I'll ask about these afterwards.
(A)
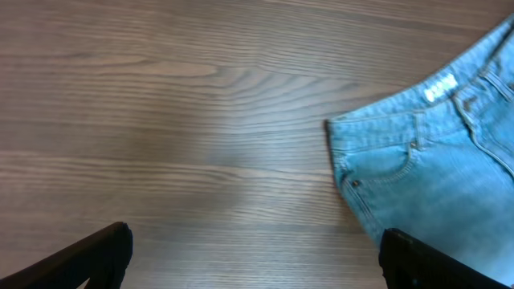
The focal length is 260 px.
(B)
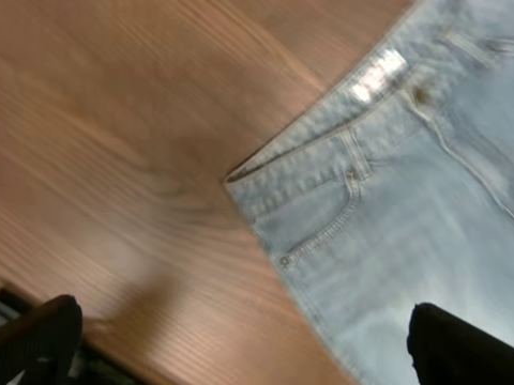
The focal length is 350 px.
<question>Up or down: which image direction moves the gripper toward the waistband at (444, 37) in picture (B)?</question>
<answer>up</answer>
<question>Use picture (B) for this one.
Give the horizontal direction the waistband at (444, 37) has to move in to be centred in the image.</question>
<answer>left</answer>
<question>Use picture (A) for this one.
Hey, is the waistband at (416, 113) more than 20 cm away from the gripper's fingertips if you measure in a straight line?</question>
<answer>yes</answer>
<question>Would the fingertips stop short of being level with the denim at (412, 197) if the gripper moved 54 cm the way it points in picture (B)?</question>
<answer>no</answer>
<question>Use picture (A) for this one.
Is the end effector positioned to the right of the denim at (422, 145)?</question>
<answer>no</answer>
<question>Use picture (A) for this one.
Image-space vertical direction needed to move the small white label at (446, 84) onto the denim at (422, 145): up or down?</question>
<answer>down</answer>
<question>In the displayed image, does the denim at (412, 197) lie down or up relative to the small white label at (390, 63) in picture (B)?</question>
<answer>down</answer>
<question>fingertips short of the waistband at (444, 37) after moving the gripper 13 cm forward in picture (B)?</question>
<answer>yes</answer>
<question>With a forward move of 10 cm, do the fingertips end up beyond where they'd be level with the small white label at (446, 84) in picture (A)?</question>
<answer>no</answer>
